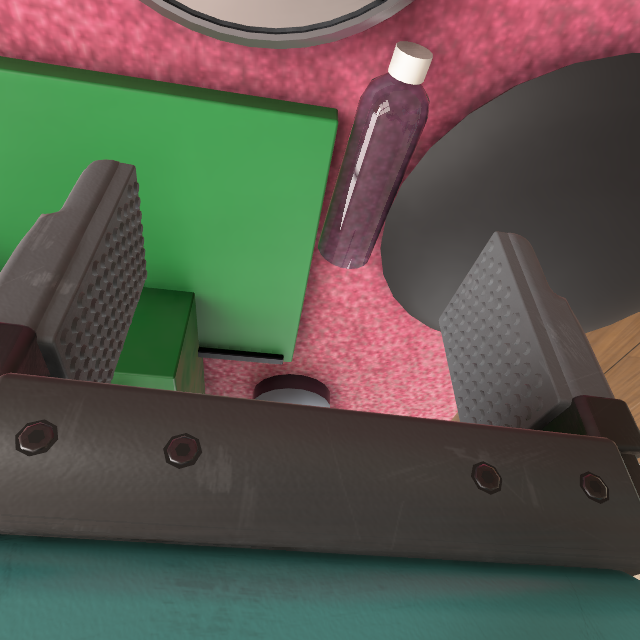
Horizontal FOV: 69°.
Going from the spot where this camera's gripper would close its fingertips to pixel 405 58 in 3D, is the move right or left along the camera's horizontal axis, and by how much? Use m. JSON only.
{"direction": "right", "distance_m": 0.050}

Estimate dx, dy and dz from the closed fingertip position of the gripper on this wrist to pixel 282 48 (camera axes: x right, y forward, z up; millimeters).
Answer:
(-18, 125, 130)

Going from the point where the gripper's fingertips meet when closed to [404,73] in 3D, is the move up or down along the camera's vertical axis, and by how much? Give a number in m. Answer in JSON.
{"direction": "up", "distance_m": 0.121}

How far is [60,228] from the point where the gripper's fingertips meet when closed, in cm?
6.2

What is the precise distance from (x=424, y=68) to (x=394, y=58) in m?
0.02

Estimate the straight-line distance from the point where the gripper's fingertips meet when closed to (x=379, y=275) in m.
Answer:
0.31

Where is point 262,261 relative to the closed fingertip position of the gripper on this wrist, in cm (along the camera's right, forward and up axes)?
(-4.7, 26.6, 3.1)

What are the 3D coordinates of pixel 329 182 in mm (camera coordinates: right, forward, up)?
(7, 356, 105)

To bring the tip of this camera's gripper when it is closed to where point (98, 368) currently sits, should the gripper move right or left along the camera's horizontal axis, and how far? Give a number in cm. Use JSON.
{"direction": "left", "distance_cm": 4.5}

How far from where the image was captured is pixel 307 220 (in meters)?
0.36

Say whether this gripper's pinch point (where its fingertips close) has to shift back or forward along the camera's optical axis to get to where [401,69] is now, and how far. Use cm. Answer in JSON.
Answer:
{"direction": "forward", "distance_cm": 13.3}

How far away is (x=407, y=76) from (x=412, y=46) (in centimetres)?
1.9

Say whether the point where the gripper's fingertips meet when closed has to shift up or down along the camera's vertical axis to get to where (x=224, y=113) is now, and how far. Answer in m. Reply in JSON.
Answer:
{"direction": "up", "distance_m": 0.113}

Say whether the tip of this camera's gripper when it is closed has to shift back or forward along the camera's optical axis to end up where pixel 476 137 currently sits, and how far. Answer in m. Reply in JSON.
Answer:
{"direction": "forward", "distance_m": 0.168}

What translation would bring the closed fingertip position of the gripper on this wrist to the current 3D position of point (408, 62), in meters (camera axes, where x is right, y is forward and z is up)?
(0.051, 0.129, 0.125)

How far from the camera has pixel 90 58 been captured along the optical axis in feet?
0.94

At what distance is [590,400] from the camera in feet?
0.29

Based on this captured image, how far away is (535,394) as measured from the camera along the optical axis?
0.10m

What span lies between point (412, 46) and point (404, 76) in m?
0.02

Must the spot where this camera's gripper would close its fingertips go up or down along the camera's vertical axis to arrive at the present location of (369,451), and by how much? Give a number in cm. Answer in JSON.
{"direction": "down", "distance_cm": 3.7}
